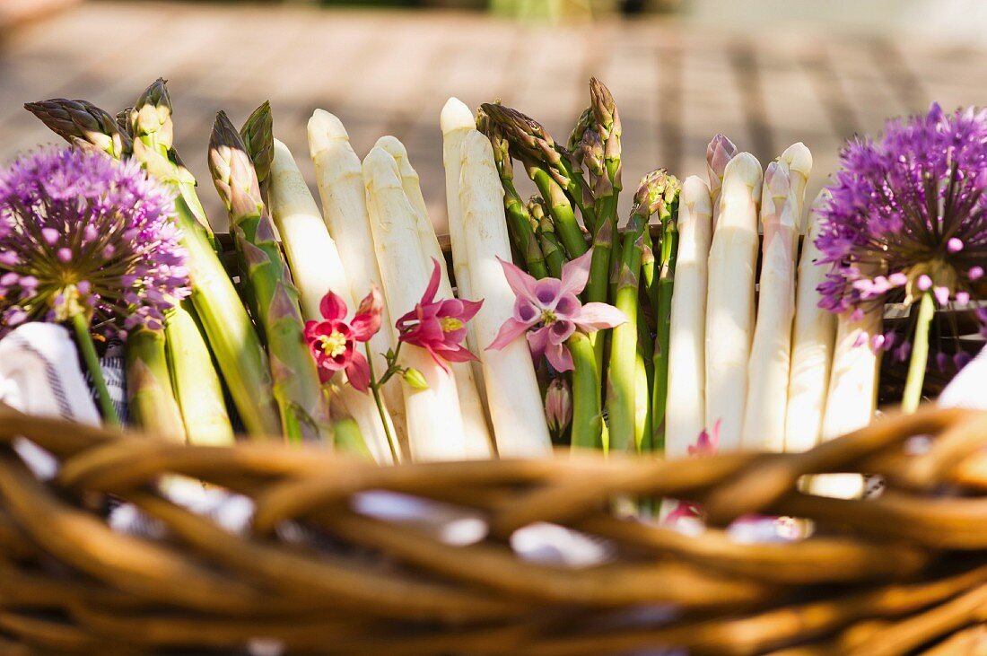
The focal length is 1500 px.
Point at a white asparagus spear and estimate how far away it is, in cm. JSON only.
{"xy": [353, 234], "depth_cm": 66.4}
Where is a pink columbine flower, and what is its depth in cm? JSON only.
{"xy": [554, 311], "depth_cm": 63.4}
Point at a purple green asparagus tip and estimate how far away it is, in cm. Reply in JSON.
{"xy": [82, 125], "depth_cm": 65.2}
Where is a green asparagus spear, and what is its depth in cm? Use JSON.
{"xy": [207, 272], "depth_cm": 62.3}
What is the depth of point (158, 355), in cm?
60.8
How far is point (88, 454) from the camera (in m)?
0.438
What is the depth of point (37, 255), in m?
0.575
